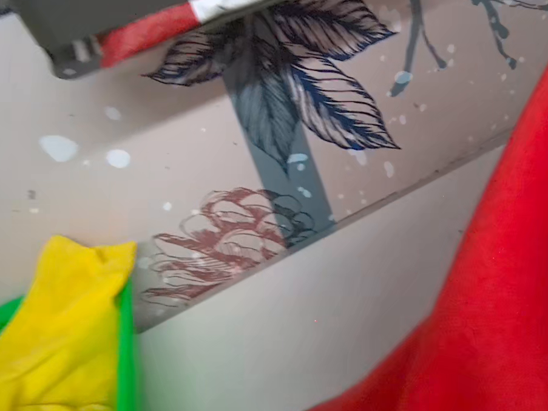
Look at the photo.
Given 20 centimeters, is the surface at <13, 0> nearer the camera than that?
No.

Judging from the image, how far is the surface at <286, 3> from the surface at <524, 14>?
39.3 centimeters.

Find the depth of the surface at <286, 3>.
51.3 centimeters.

The surface at <524, 14> is further than the surface at <3, 44> by how much?
16.5 centimeters.

Report the point-to-point distance between the surface at <269, 241> and the surface at <13, 0>.
41.9 centimeters.

How far away from the viewer does the surface at <289, 217> sit?
63.1 centimeters.

